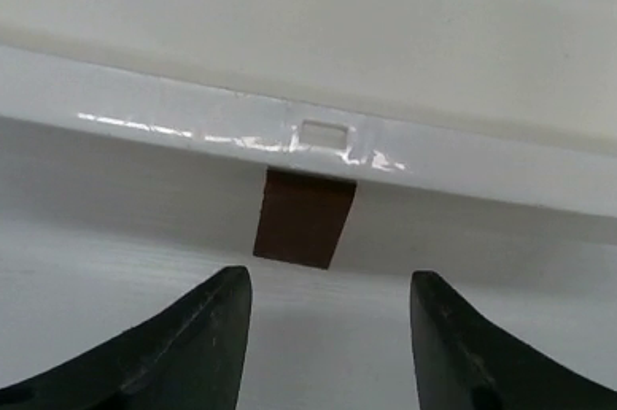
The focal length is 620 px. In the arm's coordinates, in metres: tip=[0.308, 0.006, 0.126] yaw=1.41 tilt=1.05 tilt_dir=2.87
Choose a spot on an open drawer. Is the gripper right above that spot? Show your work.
Open drawer: pixel (328, 137)
Where the gripper would land: (291, 291)
Error right in the picture ~ -0.004 m
Error up in the picture ~ 0.028 m
Picture right, in the arm's axes = (cos(yaw), sin(yaw)) = (cos(1.41), sin(1.41)) = (0.160, 0.987)
Picture up, in the arm's axes = (-sin(yaw), cos(yaw)) = (-0.987, 0.160)
Move = error right * picture right + error up * picture up = -0.004 * (0.160, 0.987) + 0.028 * (-0.987, 0.160) = (-0.028, 0.001) m
Goal = tip + move = (0.308, 0.006) + (-0.028, 0.001) = (0.280, 0.007) m
Length of the move = sqrt((-0.028)**2 + 0.001**2) = 0.028 m
Lined up (within 0.02 m)? 0.028 >= 0.02, so no
